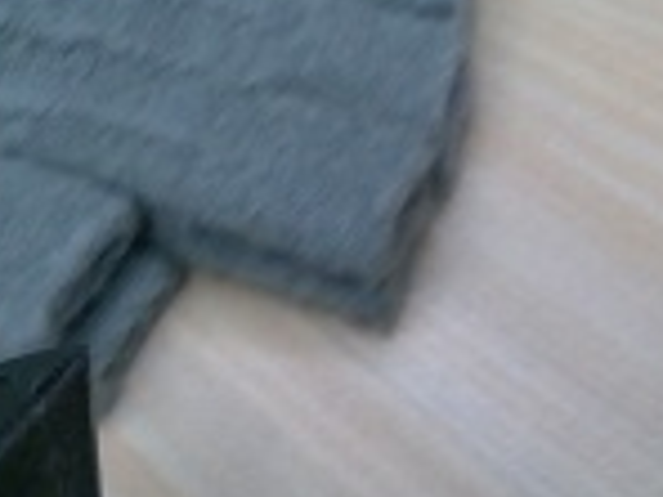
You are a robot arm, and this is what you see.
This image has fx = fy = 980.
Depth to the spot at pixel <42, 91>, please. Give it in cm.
~16 cm
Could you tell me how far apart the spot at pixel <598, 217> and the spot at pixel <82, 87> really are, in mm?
~85 mm
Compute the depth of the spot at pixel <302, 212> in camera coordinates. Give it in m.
~0.15 m
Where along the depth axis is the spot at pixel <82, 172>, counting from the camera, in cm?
~15 cm
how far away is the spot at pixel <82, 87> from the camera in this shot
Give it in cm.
~16 cm
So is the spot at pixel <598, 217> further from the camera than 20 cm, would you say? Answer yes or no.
no
